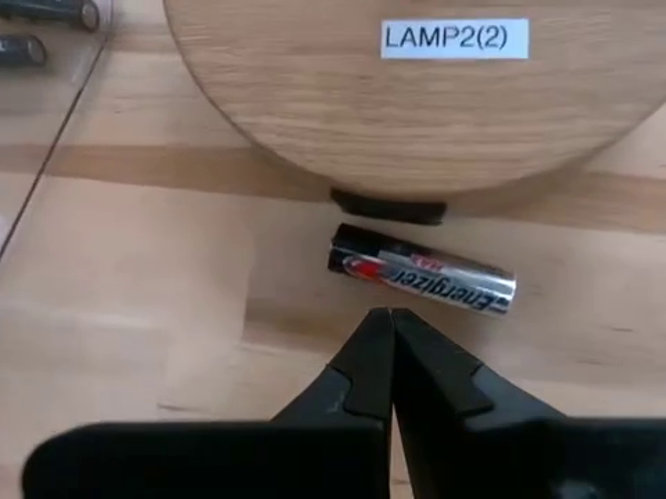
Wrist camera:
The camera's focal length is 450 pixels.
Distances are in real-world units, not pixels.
[request] what is distance between the point at 74,112 and the point at 379,222
Tell me briefly.
[reply] approx 11.0 cm
[request] what is distance between the point at 17,183 and the point at 197,379
Tell me briefly.
[reply] approx 9.1 cm
[request] what is distance between the point at 590,395 and the point at 21,337
Tell me briefly.
[reply] approx 17.5 cm
[request] Give me the range from the camera to the point at 17,183. Tell me briefly.
[reply] 15.4 cm from the camera.
